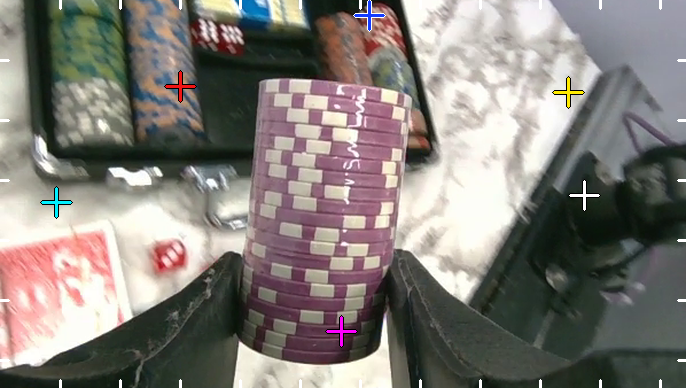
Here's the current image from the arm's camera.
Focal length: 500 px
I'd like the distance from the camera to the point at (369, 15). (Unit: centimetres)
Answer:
42.2 centimeters.
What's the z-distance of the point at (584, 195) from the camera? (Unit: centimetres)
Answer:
53.2 centimeters.
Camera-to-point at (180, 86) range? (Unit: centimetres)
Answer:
30.4 centimeters.
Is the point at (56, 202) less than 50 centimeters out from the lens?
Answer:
Yes.
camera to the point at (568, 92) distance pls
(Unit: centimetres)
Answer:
63.2 centimeters.
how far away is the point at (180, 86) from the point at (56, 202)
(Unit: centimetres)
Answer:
10.1 centimeters.
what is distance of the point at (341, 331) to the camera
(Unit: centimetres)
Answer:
11.8 centimeters.
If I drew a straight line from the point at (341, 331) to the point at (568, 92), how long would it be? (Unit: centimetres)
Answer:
61.1 centimeters.
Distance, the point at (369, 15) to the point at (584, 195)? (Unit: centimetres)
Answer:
30.2 centimeters.
